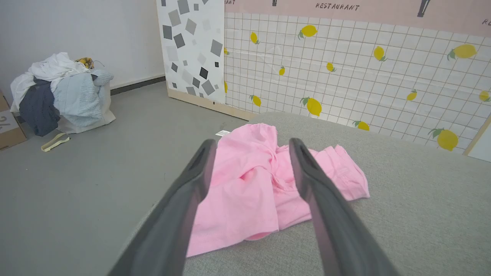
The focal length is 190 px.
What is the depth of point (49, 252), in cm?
52.7
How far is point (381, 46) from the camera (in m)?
0.72
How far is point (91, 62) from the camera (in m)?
1.16
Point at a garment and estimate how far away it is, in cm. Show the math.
Position in the image: (38, 111)
Endpoints: (32, 86), (45, 134)
Size in the image = √((45 - 32)² + (134 - 86)²) = 50 px
Physical size ≈ 23.9 cm
Depth = focal length · physical size / size in the image = 190 · 23.9 / 50 = 90.8 cm
